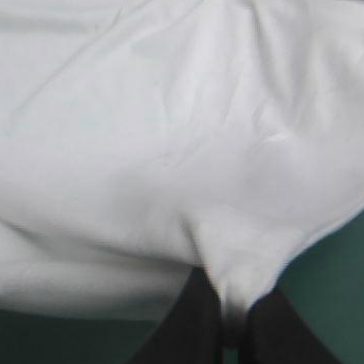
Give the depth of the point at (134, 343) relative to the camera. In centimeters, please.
33.7 cm.
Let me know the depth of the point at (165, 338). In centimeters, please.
8.5 cm.
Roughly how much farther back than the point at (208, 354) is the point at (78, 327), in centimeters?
26.4 cm.
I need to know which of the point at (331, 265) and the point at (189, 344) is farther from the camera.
The point at (331, 265).
